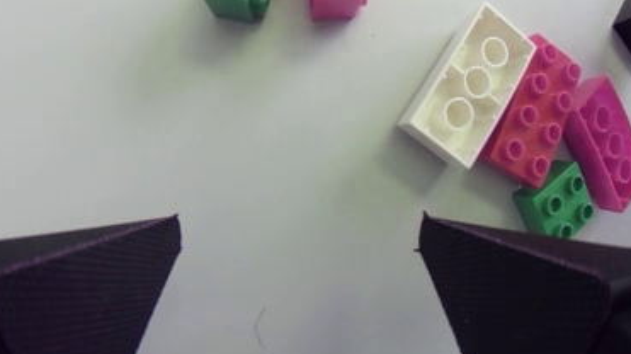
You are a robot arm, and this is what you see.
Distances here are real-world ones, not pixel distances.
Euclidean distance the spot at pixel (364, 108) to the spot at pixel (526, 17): 9.9 centimeters
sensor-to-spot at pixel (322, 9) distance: 14.4 centimeters
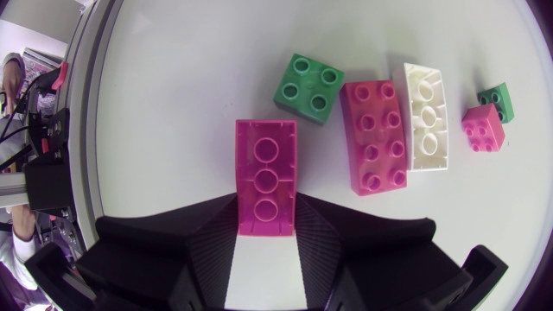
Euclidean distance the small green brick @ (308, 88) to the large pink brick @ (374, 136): 4.4 centimeters
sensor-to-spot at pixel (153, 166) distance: 13.9 centimeters
